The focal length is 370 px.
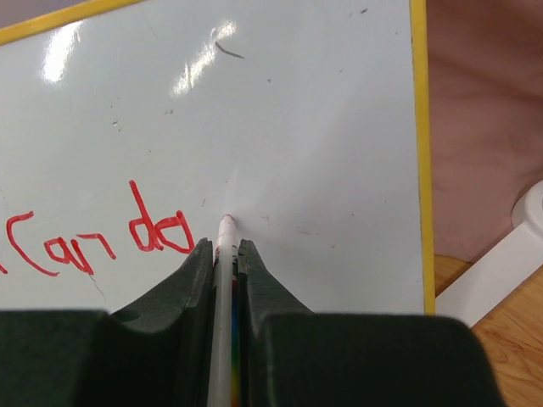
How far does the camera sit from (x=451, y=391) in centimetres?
3.2

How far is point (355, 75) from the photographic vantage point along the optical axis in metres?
0.160

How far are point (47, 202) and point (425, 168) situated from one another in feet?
0.633

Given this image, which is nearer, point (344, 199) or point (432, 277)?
point (344, 199)

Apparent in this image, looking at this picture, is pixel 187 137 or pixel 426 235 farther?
pixel 426 235

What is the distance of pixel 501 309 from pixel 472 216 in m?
0.073

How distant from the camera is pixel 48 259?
0.663 feet

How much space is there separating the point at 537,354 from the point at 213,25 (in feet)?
1.006

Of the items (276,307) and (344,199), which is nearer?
(276,307)

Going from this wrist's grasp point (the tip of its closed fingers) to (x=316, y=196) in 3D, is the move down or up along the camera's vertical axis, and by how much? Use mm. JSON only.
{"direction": "up", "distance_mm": 22}

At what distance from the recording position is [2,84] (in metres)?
0.158

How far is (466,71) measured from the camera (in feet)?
0.994

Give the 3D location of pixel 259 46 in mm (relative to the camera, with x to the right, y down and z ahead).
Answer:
(-5, -67, 153)

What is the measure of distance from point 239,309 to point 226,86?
99 mm

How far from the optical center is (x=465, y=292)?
0.280 metres

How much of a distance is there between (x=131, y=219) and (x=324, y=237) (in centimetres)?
10.3

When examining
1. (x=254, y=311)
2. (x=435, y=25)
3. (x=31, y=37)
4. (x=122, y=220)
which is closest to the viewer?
(x=254, y=311)

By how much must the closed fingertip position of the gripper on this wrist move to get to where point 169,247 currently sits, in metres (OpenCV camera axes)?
(-0.039, 0.006, 0.050)

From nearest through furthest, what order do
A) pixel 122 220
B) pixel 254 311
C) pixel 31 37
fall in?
1. pixel 254 311
2. pixel 31 37
3. pixel 122 220

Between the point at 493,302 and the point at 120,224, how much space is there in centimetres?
26.1

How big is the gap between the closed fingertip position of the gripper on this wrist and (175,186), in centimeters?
5.3

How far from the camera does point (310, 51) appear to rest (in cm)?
15.5

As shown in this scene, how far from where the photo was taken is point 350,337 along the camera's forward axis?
3.4 cm

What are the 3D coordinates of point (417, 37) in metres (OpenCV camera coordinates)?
(0.060, -0.068, 0.153)

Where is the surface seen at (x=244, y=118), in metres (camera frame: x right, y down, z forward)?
(-0.012, -0.039, 0.167)

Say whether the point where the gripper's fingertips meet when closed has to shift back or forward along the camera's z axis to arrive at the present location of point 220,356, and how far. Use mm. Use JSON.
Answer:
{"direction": "back", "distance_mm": 49}

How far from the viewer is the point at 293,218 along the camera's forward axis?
19.1cm
